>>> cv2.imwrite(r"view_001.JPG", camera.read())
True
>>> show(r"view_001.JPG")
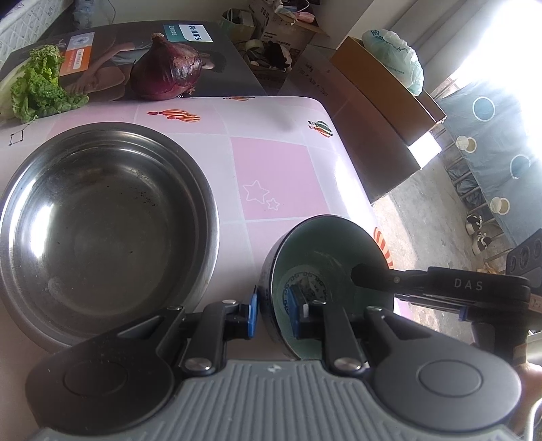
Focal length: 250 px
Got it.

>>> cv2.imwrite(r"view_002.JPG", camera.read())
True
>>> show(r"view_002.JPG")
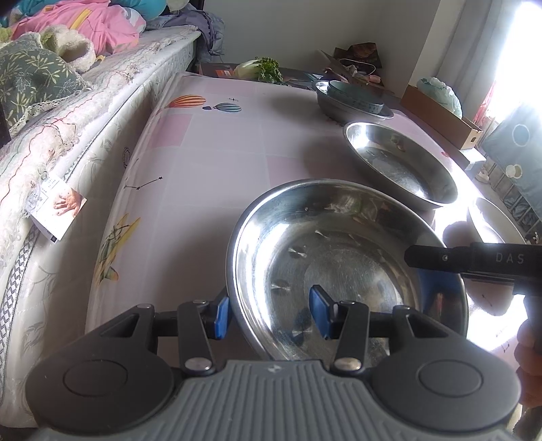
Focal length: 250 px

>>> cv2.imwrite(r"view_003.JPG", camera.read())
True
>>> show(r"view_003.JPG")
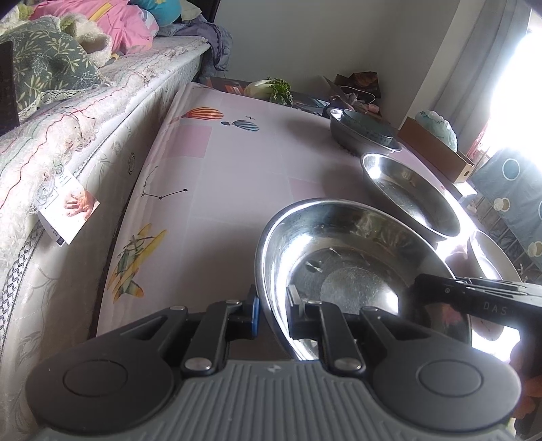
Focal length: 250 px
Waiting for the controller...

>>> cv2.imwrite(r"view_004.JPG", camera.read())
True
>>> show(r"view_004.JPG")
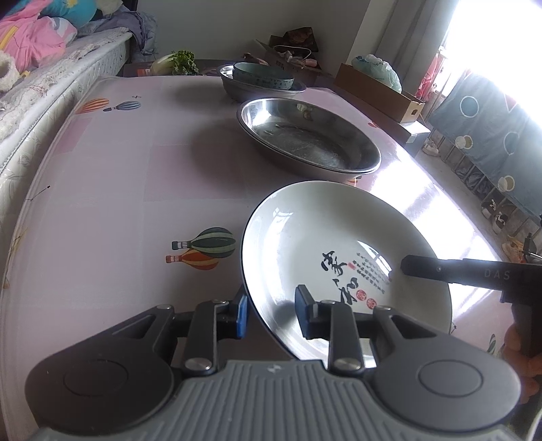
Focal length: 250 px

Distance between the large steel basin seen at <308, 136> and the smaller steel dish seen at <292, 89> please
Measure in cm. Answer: 13 centimeters
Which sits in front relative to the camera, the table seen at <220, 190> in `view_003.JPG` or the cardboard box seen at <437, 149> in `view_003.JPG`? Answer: the table
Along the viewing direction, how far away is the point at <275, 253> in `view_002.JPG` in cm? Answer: 18 centimeters
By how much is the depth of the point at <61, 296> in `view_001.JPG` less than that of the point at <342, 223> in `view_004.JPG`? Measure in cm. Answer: 9 centimeters
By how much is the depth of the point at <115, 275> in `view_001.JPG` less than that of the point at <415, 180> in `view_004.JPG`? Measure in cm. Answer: 23 centimeters
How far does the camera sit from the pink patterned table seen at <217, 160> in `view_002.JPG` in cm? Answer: 28 centimeters
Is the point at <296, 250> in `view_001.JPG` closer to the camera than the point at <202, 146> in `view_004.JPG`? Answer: yep
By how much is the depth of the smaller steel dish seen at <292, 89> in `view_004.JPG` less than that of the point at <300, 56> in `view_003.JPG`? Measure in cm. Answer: 114 centimeters
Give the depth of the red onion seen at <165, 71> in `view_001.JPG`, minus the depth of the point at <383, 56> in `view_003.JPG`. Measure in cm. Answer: -123 centimeters
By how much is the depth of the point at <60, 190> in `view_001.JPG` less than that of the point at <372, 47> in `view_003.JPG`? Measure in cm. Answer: 134 centimeters
